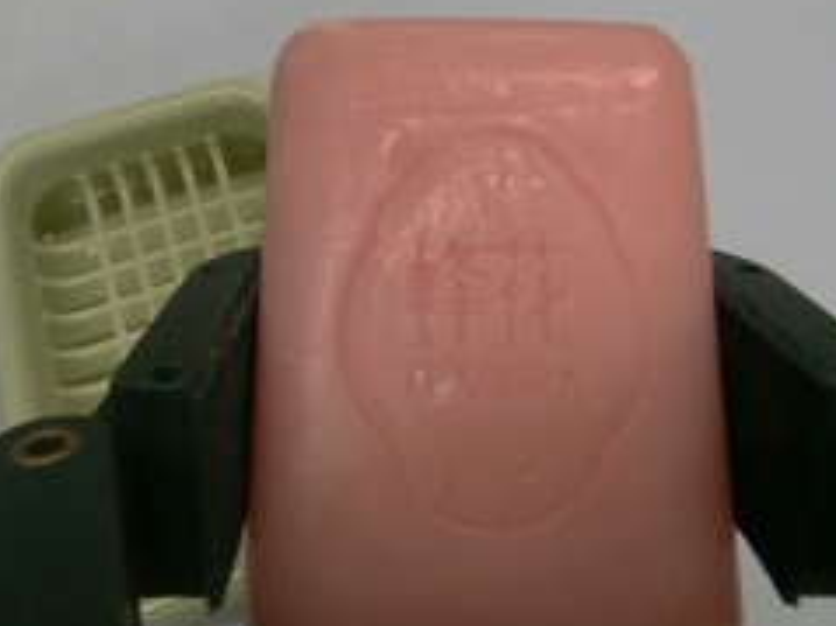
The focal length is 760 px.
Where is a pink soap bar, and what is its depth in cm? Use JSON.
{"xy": [491, 505], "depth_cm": 6.9}
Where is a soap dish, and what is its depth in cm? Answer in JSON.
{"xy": [120, 194], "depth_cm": 20.3}
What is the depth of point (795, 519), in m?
0.07
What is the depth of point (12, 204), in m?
0.19
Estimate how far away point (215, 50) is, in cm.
24.0
